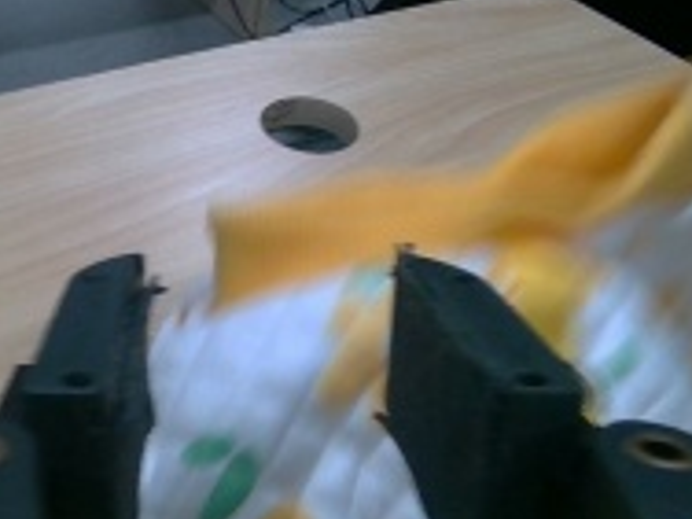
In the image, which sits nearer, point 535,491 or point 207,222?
point 535,491

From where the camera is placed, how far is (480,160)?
0.407 metres

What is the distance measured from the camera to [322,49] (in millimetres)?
466

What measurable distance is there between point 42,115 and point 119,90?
4.5 cm

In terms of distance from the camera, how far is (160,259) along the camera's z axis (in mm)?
314

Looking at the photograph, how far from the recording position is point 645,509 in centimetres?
6.4

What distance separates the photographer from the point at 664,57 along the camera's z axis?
0.526 metres

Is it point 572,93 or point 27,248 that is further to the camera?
point 572,93

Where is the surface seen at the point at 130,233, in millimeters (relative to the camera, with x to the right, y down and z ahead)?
(-89, -11, 322)

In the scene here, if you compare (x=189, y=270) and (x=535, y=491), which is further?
(x=189, y=270)

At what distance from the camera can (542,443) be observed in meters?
0.076

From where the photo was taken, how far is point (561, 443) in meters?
0.076

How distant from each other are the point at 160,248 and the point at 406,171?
0.425 feet

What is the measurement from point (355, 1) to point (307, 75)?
1.487 metres

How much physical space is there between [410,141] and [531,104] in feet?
0.276

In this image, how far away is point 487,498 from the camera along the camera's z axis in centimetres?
7.7

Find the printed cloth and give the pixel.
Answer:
(274,480)

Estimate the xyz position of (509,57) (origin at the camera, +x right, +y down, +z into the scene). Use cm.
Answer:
(9.1, -11.7, 49.3)
